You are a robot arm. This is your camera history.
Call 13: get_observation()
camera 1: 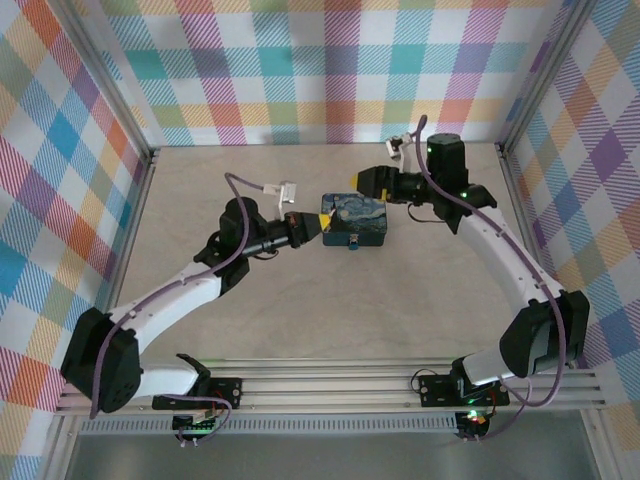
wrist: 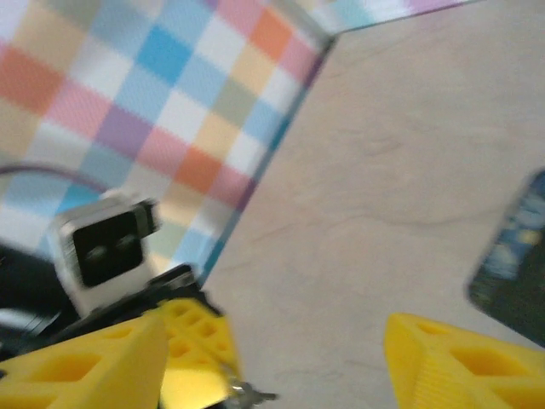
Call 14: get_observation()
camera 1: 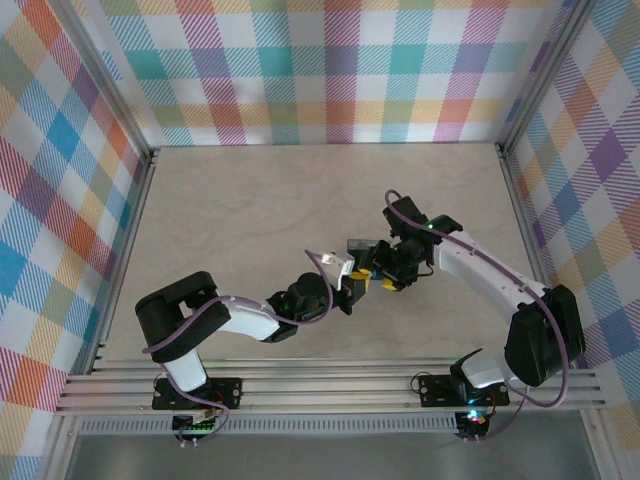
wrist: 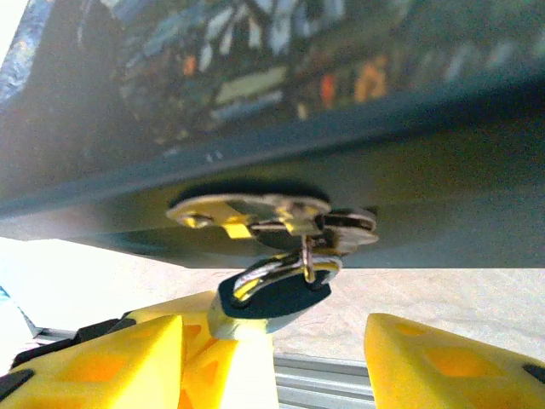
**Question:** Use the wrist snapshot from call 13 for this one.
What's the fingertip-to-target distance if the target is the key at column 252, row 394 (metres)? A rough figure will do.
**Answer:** 0.10 m.

